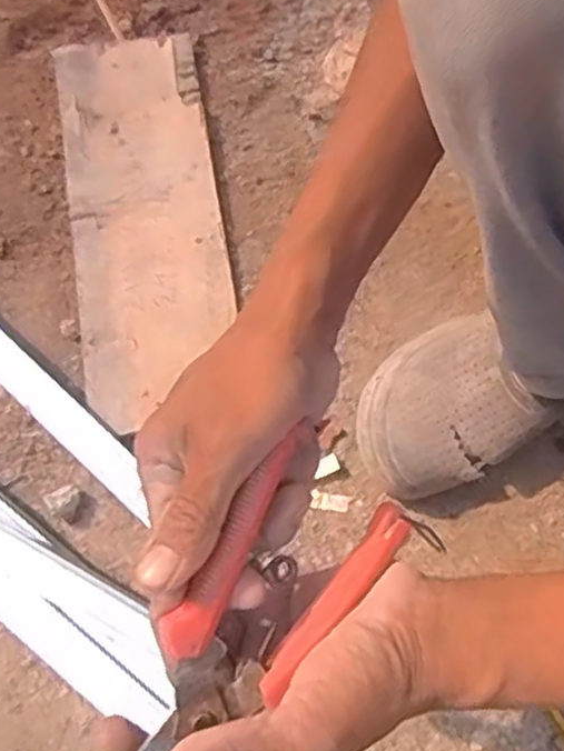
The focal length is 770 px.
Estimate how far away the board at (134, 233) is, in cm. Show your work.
Edges: (92, 42), (134, 432)
Real span ≈ 31.4 cm
Span in pixels = √((134 - 92)² + (432 - 42)²) = 392 px
Depth = focal length · real span / span in pixels = 770 · 31.4 / 392 = 61.7 cm
